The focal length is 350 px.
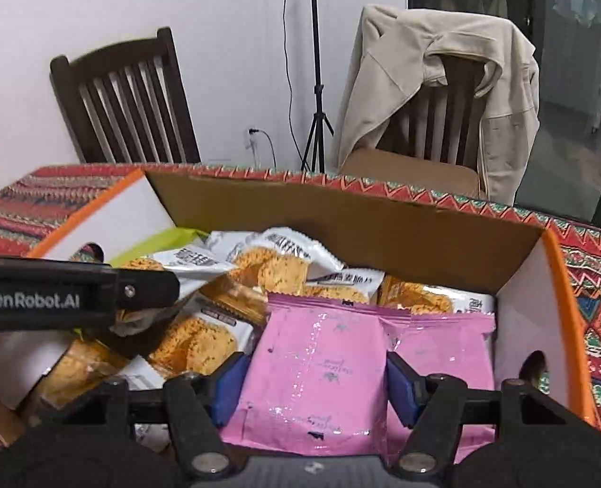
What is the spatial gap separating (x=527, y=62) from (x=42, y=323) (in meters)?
1.00

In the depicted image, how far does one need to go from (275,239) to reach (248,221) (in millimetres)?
42

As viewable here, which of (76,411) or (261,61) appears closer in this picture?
(76,411)

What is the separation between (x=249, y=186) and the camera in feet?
0.85

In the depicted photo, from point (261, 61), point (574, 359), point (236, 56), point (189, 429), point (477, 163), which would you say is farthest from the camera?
point (261, 61)

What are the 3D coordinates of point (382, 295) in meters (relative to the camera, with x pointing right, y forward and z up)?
(0.055, 0.227, -0.034)

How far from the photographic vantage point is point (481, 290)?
0.729 ft

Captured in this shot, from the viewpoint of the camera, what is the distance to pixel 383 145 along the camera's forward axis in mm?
999

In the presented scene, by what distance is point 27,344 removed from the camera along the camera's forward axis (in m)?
0.18

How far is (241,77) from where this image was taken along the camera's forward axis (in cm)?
122.3

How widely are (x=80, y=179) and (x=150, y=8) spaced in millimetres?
630

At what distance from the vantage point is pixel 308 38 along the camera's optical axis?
1.35m

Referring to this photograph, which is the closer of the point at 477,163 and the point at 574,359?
the point at 574,359

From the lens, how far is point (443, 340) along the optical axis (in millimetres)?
173

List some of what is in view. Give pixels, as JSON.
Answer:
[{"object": "pink packet", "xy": [314, 360]}]

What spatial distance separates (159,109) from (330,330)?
96.4cm

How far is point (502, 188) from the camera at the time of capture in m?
0.86

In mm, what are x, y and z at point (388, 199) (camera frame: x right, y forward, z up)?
(55, 219, 29)
